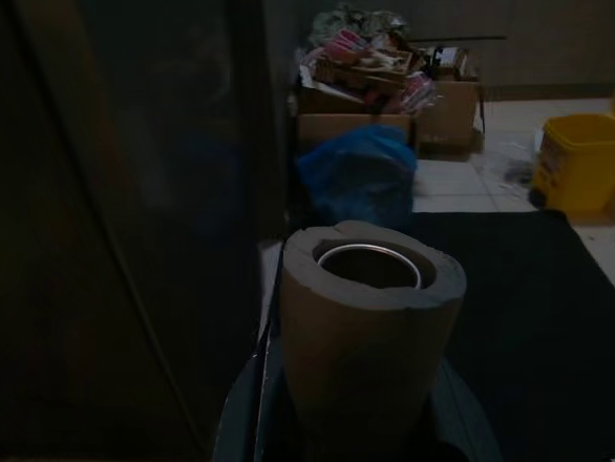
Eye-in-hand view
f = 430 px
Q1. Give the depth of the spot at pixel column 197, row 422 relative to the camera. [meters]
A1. Depth: 0.743 m.

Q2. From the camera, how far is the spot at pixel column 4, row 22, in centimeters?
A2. I'd estimate 36.1 cm.

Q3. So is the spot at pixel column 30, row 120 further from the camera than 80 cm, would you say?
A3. Nope

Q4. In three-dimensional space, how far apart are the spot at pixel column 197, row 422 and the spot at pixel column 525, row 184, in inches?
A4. I'd say 54.7 in.

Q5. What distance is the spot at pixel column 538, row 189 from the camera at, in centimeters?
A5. It's about 147.1 cm away.

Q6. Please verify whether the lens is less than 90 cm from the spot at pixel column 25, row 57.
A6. Yep

